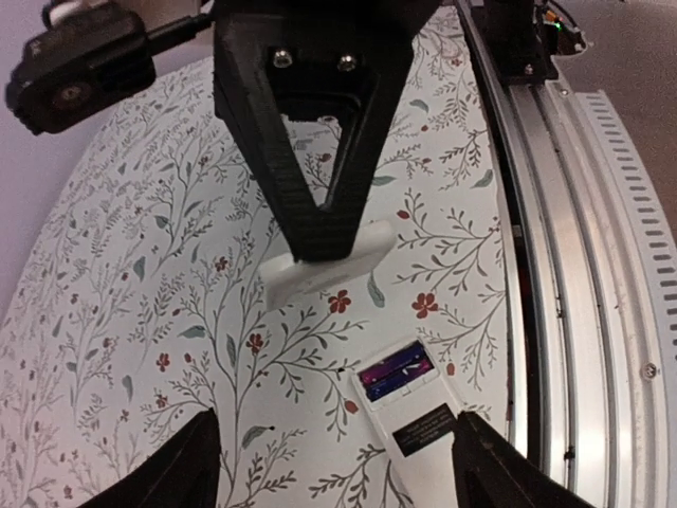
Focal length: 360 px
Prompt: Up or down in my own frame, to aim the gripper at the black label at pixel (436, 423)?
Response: Down

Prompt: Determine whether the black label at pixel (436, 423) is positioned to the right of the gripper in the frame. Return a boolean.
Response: True

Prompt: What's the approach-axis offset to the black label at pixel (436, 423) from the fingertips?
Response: 64 mm

